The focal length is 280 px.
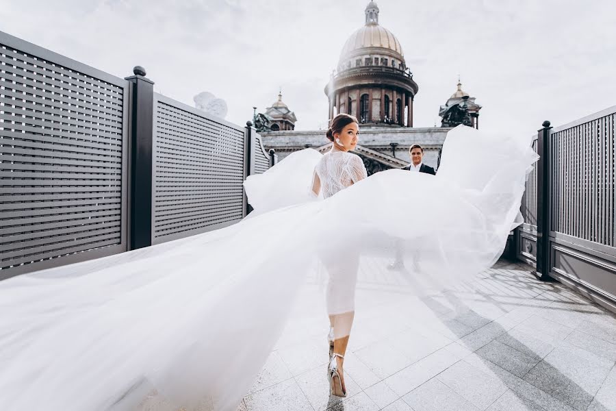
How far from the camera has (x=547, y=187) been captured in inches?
197

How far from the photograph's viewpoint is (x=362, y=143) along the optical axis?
22109mm

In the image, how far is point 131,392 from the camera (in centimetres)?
136

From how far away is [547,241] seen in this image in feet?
16.3

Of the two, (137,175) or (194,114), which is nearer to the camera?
(137,175)

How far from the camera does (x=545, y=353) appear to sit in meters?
2.63

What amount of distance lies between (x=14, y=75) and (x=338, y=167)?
333cm

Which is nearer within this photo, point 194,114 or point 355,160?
point 355,160

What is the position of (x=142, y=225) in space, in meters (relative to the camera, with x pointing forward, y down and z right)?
(3.91, 0.29, -2.36)

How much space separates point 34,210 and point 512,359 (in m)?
4.90

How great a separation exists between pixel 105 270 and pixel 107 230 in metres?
1.72

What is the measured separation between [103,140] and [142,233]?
51.8 inches

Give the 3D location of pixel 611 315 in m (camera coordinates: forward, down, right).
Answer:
(3.45, 1.37, 3.80)

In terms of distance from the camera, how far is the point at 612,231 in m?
3.57

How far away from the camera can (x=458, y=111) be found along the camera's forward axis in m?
22.1

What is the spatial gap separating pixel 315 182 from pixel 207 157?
11.3 feet

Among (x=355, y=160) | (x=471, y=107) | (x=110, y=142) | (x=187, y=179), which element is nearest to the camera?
(x=355, y=160)

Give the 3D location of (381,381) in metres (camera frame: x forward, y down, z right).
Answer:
(2.21, 1.41, 0.59)

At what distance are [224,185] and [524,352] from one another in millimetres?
5429

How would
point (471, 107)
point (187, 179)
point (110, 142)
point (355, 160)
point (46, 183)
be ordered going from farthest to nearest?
point (471, 107)
point (187, 179)
point (110, 142)
point (46, 183)
point (355, 160)

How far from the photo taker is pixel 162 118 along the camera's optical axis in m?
4.38

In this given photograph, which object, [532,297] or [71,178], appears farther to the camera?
[532,297]

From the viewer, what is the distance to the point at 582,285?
159 inches
